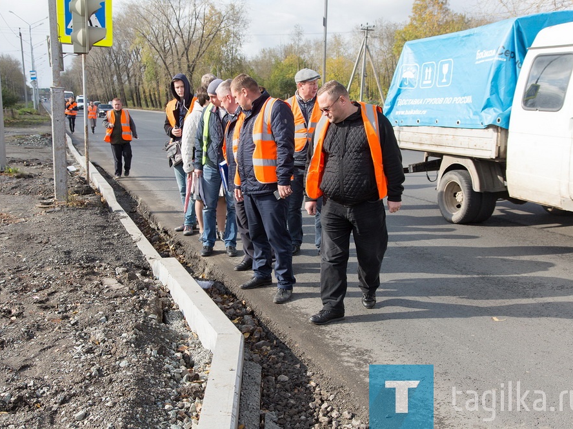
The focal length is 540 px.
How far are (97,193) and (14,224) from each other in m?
3.01

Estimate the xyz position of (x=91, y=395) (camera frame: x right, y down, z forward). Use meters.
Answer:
(-1.12, 1.04, 3.09)

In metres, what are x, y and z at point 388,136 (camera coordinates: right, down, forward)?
(0.79, -0.61, 4.25)

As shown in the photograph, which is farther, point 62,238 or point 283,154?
point 62,238

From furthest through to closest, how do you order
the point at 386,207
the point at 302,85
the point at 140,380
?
the point at 386,207
the point at 302,85
the point at 140,380

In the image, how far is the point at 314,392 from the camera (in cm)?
363

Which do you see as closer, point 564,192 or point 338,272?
point 338,272

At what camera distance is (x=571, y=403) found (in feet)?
10.9

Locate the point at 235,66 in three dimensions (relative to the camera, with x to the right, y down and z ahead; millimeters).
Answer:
(-6462, -18635, 68292)

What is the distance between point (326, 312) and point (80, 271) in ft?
8.23

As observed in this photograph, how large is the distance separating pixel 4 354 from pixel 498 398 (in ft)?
10.5

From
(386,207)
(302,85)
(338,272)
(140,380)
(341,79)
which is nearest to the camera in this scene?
(140,380)

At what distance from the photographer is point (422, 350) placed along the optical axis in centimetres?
402

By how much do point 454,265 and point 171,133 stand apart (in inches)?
169

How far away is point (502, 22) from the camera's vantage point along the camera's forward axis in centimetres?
713

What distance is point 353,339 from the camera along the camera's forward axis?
4.24m

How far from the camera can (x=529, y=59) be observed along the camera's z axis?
6693 mm

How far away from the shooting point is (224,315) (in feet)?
13.8

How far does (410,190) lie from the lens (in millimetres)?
10755

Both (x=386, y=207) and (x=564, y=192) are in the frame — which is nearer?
(x=564, y=192)

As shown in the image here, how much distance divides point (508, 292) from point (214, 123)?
3528 millimetres

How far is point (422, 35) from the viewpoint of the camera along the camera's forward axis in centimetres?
3814

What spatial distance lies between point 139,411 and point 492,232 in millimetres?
5772
